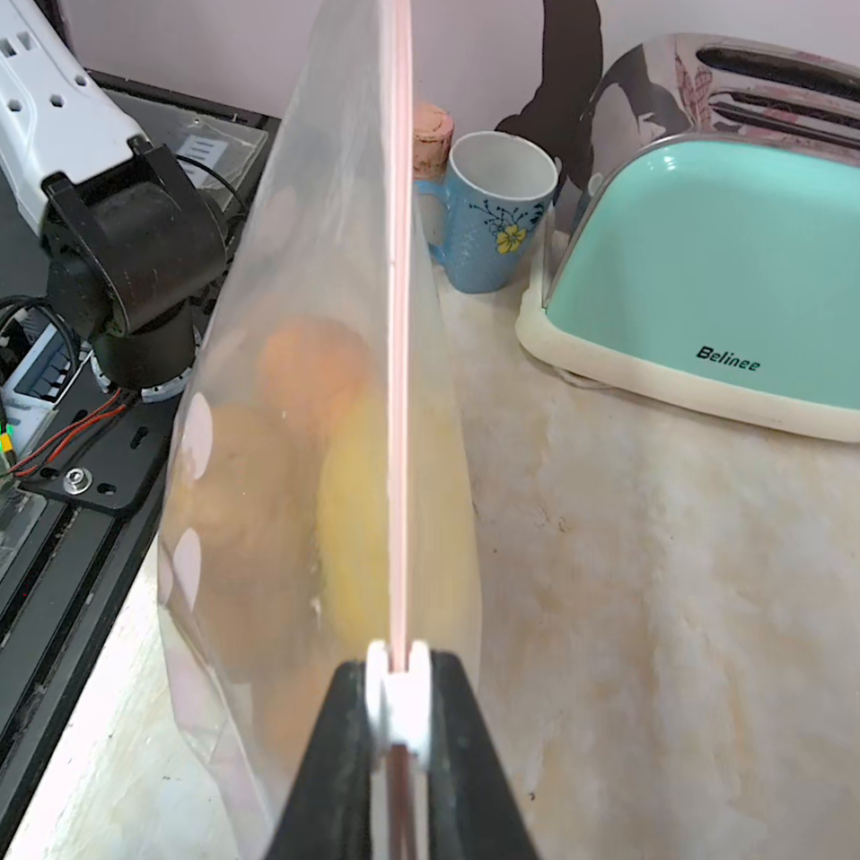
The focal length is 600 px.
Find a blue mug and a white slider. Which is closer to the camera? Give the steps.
Blue mug: at (483, 208), depth ≈ 43.3 cm
White slider: at (401, 702), depth ≈ 8.3 cm
Compare the depths: 8.3 < 43.3
Answer: white slider
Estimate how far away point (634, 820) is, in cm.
30.0
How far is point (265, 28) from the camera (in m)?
0.57
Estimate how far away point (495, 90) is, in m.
0.57
